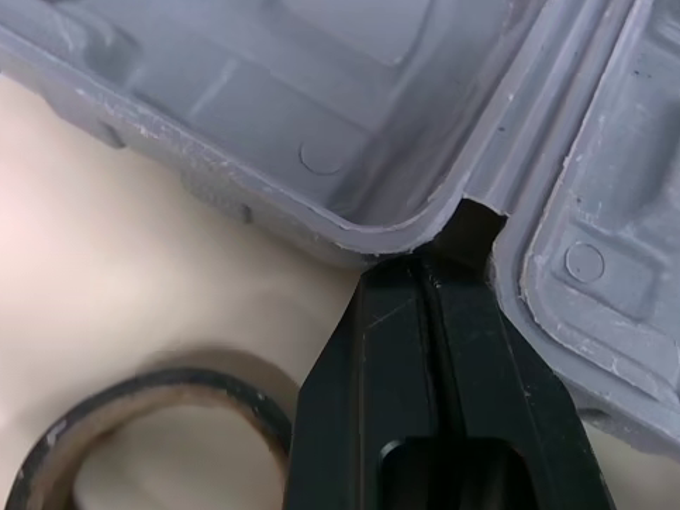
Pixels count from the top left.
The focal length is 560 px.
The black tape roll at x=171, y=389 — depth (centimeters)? 9.0 centimeters.
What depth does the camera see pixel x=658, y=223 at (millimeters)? 98 millimeters.
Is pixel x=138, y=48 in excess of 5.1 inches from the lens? No.
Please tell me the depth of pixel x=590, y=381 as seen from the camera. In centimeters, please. 7.9 centimeters.
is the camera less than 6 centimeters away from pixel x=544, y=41 No.
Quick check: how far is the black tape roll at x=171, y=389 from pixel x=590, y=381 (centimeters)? 6.5 centimeters.
